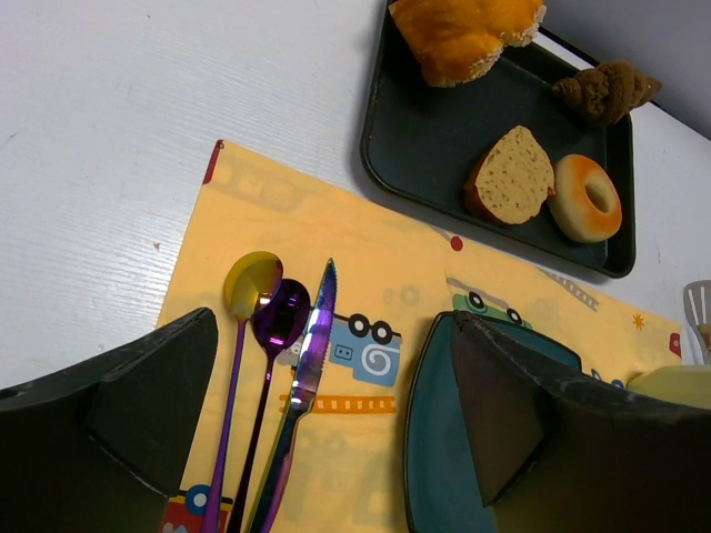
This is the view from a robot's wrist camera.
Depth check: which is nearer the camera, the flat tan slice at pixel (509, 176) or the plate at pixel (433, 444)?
The plate.
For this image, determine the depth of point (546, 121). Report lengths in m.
About 0.495 metres.
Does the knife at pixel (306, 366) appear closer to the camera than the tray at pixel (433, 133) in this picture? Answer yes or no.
Yes.
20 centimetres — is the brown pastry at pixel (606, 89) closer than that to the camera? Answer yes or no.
No.
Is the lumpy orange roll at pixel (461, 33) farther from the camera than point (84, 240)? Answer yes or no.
Yes.
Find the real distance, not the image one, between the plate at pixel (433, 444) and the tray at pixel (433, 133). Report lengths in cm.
About 28.0 centimetres.
